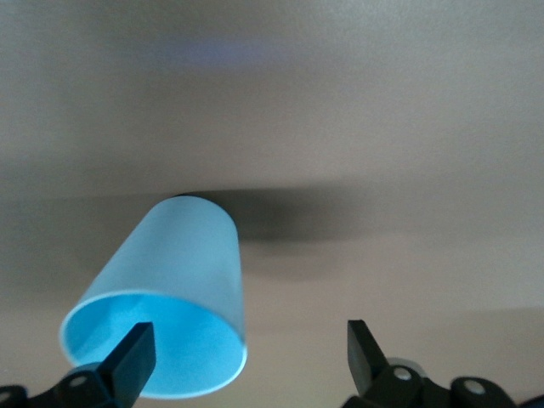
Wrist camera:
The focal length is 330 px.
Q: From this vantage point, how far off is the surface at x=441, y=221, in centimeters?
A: Roughly 20.9 centimeters from the viewpoint.
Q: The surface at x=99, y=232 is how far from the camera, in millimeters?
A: That's 210 millimeters.
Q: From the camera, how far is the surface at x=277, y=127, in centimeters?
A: Roughly 17.3 centimeters.
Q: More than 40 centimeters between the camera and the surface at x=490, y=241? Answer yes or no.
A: No.
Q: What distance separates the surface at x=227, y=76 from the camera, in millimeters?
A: Depth: 159 millimeters.
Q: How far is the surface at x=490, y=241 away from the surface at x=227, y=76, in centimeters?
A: Close to 19.8 centimeters.
